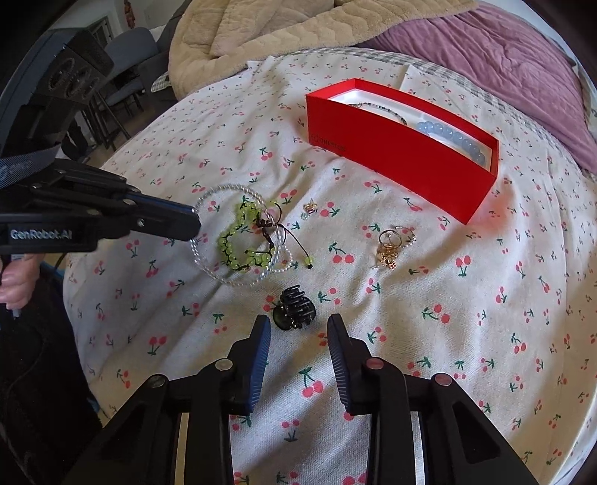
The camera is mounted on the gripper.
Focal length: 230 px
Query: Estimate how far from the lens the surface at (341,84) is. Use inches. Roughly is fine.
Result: Roughly 8 in
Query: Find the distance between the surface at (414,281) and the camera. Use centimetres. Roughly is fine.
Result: Roughly 13 cm
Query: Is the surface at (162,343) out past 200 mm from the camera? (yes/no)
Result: No
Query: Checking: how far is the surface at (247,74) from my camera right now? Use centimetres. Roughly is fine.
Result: Roughly 40 cm
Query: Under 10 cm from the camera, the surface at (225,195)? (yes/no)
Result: No
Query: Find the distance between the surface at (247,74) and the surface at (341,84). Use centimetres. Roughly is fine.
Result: Roughly 36 cm
